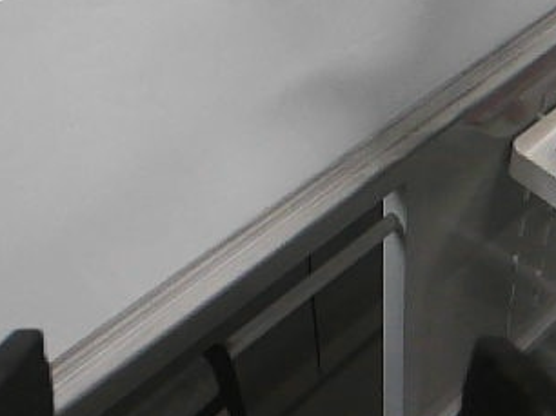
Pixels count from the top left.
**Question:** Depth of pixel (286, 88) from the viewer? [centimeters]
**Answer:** Approximately 39.8 cm.

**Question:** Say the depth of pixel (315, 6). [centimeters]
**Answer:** Roughly 40.1 cm from the viewpoint.

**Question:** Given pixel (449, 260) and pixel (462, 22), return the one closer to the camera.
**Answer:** Should be pixel (462, 22).

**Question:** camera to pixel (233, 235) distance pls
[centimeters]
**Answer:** The camera is 39.1 cm from pixel (233, 235).

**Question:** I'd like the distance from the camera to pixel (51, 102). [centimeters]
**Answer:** Depth: 34.1 cm.

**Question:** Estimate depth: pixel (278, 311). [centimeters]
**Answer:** Around 50.5 cm.

